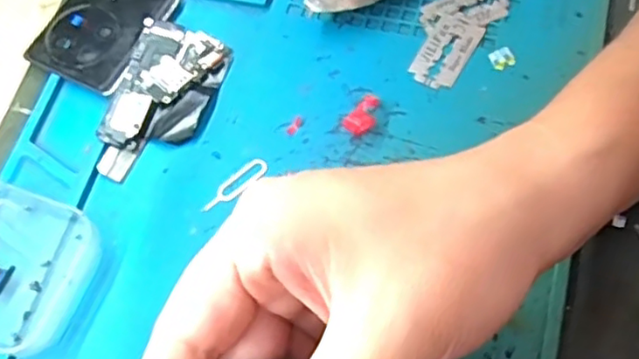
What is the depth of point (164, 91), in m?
0.290
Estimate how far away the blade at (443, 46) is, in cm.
29.8
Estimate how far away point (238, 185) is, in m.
0.278
